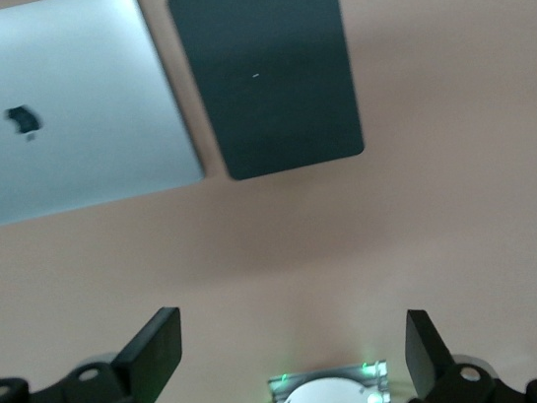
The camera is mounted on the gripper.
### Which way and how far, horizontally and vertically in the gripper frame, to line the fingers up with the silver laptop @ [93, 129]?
23.0 cm to the left, 8.8 cm up.

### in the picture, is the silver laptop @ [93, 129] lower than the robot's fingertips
No.

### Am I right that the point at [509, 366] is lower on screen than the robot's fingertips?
Yes.

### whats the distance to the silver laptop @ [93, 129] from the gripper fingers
34.9 cm.

